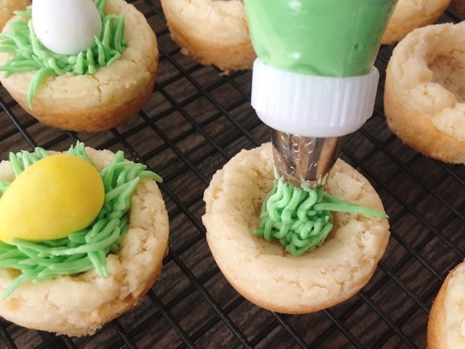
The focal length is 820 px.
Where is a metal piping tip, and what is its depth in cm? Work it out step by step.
Pixel: (304, 158)
Opposite edges: (273, 152), (333, 163)
Apparent span = sqrt((333 - 273)^2 + (163 - 152)^2) = 61 px
Physical span: about 1.4 cm
Depth = focal length * physical span / apparent span = 820 * 1.4 / 61 = 18.8 cm
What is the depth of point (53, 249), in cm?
21.7
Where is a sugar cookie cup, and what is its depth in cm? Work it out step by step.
Pixel: (272, 258)
Opposite edges: (206, 209), (375, 268)
Apparent span = sqrt((375 - 206)^2 + (268 - 209)^2) = 179 px
Physical span: about 4.8 cm
Depth = focal length * physical span / apparent span = 820 * 4.8 / 179 = 22.0 cm
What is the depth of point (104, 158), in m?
0.242
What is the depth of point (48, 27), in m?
0.246
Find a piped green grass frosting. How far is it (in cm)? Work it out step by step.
Pixel: (301, 215)
Opposite edges: (261, 218), (383, 212)
Apparent span = sqrt((383 - 261)^2 + (218 - 212)^2) = 122 px
Physical span: about 3.2 cm
Depth = focal length * physical span / apparent span = 820 * 3.2 / 122 = 21.5 cm
